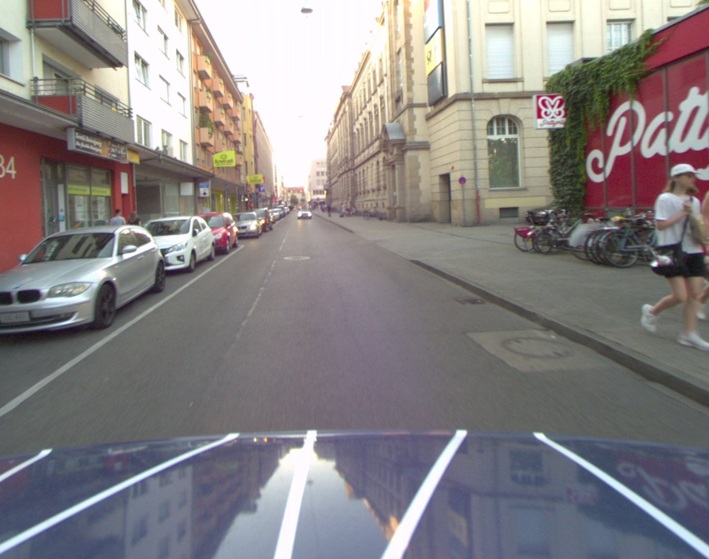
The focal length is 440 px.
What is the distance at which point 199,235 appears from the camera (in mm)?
12307

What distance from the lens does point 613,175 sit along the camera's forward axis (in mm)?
11924

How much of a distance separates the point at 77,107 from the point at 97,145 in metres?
1.65

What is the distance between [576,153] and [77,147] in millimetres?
14153

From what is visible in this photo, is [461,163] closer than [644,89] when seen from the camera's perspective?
No

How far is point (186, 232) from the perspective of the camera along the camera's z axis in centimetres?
1321

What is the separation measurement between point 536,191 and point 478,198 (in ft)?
11.1

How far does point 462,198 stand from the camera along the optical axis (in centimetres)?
2448

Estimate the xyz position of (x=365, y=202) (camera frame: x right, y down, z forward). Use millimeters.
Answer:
(1081, -9481, 53552)

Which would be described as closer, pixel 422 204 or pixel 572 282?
pixel 572 282

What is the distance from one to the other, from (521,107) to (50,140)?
22462 mm

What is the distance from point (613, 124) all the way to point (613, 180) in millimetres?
1429

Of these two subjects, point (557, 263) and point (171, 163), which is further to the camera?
point (171, 163)

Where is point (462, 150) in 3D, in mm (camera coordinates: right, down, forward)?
(5797, -7086, 24023)

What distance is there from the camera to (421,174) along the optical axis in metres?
29.6

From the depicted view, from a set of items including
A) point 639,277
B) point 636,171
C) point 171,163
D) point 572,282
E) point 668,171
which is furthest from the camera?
point 171,163

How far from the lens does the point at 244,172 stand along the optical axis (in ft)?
184

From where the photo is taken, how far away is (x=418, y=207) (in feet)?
97.9

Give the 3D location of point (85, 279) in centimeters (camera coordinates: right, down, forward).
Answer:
(-376, 0, 591)

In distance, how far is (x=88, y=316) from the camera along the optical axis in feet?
18.4

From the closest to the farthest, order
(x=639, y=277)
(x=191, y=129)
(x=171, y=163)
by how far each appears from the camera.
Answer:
(x=639, y=277)
(x=171, y=163)
(x=191, y=129)

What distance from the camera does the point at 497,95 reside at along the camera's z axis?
2357cm

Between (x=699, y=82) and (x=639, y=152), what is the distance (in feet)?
6.53
